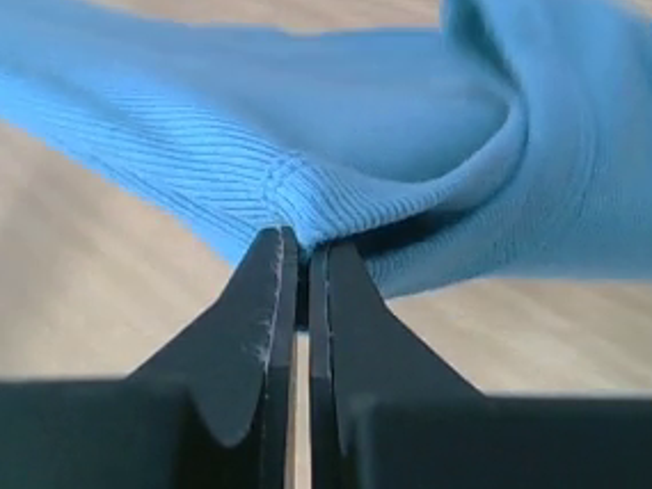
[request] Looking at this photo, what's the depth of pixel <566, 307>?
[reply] approximately 480 millimeters
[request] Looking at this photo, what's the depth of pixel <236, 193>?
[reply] approximately 155 millimeters
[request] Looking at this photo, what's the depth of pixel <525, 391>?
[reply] approximately 481 millimeters
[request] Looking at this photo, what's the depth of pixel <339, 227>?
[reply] approximately 138 millimeters
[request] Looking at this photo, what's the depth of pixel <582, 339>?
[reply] approximately 473 millimeters
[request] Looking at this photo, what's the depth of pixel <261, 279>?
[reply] approximately 112 millimeters
